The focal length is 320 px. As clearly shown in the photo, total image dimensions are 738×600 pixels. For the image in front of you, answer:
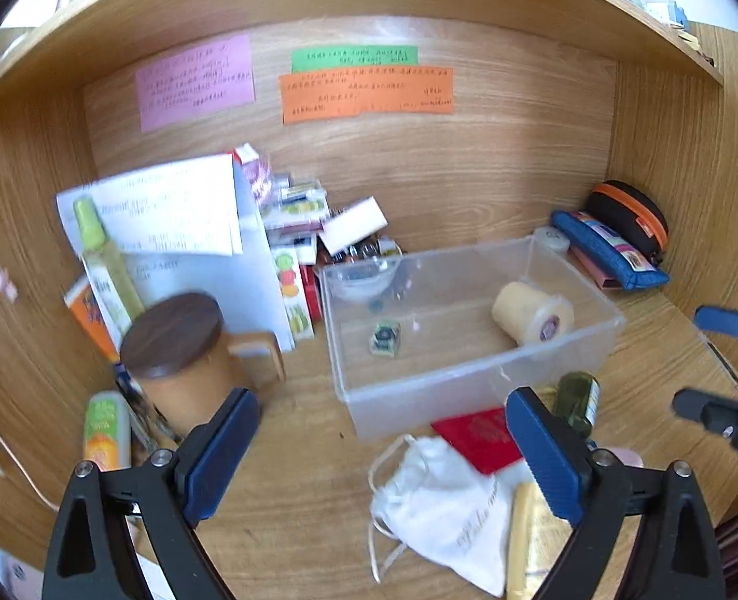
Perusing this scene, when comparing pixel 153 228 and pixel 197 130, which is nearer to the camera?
pixel 153 228

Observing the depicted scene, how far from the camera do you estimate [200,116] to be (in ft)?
0.938

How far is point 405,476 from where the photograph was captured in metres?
0.178

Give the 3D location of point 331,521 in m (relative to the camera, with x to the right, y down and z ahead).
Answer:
(-0.029, 0.160, 0.189)

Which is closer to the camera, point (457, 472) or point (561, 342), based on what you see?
point (457, 472)

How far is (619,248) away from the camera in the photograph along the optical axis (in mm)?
341

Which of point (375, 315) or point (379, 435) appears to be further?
point (375, 315)

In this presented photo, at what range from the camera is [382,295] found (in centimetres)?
36.5

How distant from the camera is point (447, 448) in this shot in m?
0.201

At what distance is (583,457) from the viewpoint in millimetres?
62

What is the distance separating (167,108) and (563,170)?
56.9 centimetres

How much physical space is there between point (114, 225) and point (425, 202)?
0.368m

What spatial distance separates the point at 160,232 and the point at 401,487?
0.251m

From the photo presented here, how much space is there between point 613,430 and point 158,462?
1.070 ft

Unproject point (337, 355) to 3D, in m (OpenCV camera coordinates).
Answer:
(-0.023, 0.039, 0.225)

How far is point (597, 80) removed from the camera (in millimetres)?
318

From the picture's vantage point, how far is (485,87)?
328mm

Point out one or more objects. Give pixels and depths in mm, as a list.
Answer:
- green bottle [575, 398]: 207 mm
- lidded brown mug [181, 362]: 174 mm
- small green patterned card [385, 336]: 325 mm
- red pouch [479, 437]: 199 mm
- cream jar [532, 314]: 254 mm
- white drawstring pouch [435, 507]: 157 mm
